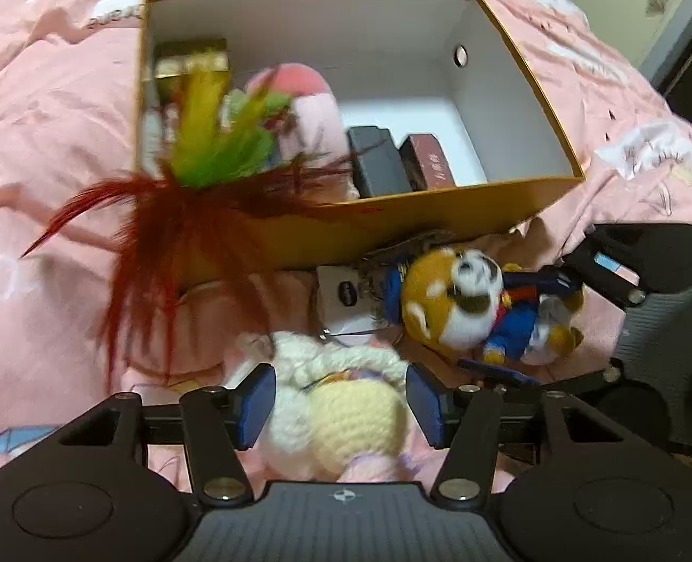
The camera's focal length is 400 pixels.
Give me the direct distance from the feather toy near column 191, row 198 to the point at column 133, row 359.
11.2 cm
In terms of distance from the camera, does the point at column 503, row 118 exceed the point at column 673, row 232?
yep
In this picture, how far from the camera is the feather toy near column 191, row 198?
18.8 cm
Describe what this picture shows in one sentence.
A black gripper is over a crocheted toy on pink bedding, near an open box holding several items, a red, green and yellow feathery object, and an orange-and-white plush toy.
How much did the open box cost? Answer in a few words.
Can't tell from the photo
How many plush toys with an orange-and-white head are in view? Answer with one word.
One
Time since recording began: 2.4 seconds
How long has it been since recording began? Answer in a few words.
2.4 seconds
